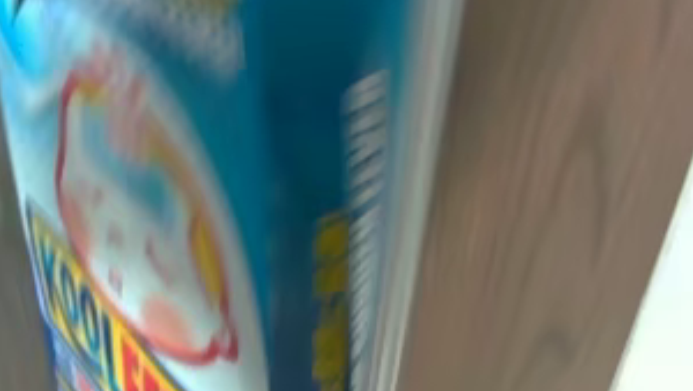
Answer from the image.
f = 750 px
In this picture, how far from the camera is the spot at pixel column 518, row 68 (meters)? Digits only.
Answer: 0.305
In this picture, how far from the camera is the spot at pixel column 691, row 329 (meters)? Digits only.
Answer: 0.488
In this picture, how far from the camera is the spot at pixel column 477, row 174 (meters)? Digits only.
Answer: 0.320
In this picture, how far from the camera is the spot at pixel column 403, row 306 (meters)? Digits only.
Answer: 0.330
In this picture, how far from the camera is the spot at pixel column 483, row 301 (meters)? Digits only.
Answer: 0.374
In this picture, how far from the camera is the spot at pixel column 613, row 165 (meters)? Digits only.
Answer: 0.392
